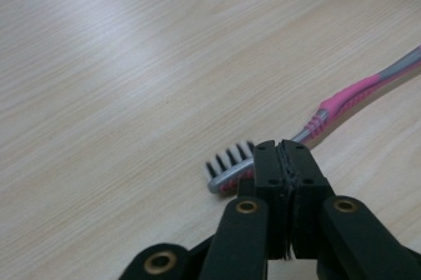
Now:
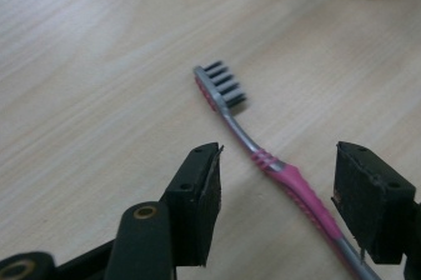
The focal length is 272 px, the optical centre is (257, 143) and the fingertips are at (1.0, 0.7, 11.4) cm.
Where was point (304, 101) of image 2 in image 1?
[362, 29]
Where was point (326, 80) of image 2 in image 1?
[382, 15]
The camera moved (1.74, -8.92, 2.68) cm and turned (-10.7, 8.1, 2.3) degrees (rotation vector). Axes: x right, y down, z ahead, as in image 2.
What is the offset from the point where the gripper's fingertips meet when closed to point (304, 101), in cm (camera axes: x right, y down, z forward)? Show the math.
Same point in image 1: (362, 29)
Lens distortion: small
With the camera's turn undone = (362, 29) rotated by (10.7, -8.1, -2.3) degrees = (322, -33)
Parallax in y = -33 - 101 = -134 px
Pixels from centre = -33 - 143 = -176 px
Depth = (focal length * move down - pixels from centre * move ahead) / parallax = (272 * (-8.92) - (-176) * 2.68) / (-134) = (-2426.24 - (-471.68)) / (-134) = -1954.56 / (-134) = 14.6 cm
Right of the camera = (x - centre x) * depth / focal length = (304 - 257) * 14.6 / 272 = 2.5 cm
Down from the camera = (y - centre y) * depth / focal length = (101 - 143) * 14.6 / 272 = -2.3 cm
Offset = (right, down, depth) - fingertips = (2.5, -2.3, 14.6) - (1.0, 0.7, 11.4) = (1.5, -3.0, 3.2) cm
Between the fingers? no
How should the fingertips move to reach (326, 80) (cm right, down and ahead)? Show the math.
Same point in image 1: (382, 15)
Lens distortion: small
With the camera's turn undone = (382, 15) rotated by (10.7, -8.1, -2.3) degrees = (343, -49)
Parallax in y = -49 - 80 = -129 px
Pixels from centre = -49 - 143 = -192 px
Depth = (focal length * move down - pixels from centre * move ahead) / parallax = (272 * (-8.92) - (-192) * 2.68) / (-129) = (-2426.24 - (-514.56)) / (-129) = -1911.68 / (-129) = 14.8 cm
Right of the camera = (x - centre x) * depth / focal length = (326 - 257) * 14.8 / 272 = 3.8 cm
Down from the camera = (y - centre y) * depth / focal length = (80 - 143) * 14.8 / 272 = -3.4 cm
Offset = (right, down, depth) - fingertips = (3.8, -3.4, 14.8) - (1.0, 0.7, 11.4) = (2.8, -4.1, 3.4) cm
Between the fingers? no
